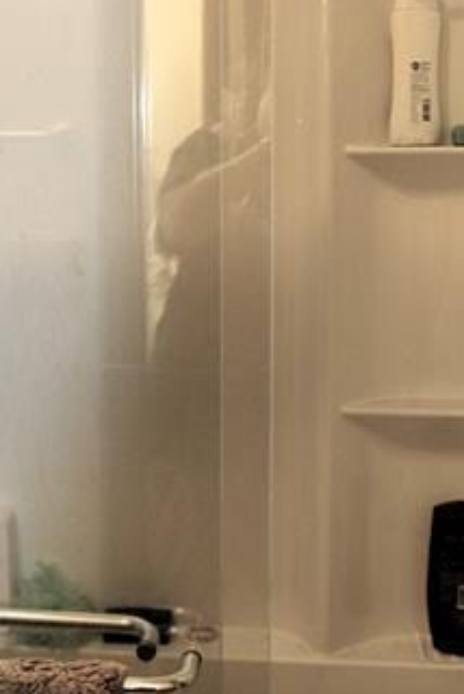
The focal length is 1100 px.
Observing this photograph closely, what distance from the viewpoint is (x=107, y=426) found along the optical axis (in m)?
1.48

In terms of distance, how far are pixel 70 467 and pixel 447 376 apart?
66 centimetres

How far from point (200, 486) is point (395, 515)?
0.55m

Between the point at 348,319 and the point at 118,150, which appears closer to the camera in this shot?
the point at 118,150

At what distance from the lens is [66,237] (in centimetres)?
151

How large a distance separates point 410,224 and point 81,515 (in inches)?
28.1

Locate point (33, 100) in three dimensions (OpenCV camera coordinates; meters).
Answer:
(-0.27, -0.34, 1.47)

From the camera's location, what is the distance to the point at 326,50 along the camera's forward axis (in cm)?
174

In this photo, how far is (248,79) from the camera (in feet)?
4.29

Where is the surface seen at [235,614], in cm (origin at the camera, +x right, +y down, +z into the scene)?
(0, 35, 146)

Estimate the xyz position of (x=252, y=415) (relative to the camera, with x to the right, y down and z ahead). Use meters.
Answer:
(0.02, 0.09, 1.42)

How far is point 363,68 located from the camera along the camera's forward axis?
1.76 m

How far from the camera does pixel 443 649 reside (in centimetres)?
182

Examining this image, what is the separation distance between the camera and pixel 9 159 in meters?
1.51

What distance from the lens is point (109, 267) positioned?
147cm

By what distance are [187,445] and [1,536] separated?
32 centimetres

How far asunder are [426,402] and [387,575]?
30 cm

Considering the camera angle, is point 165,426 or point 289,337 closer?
point 165,426

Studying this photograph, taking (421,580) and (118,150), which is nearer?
(118,150)

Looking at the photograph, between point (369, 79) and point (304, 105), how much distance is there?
110 millimetres

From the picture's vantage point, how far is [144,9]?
138 centimetres
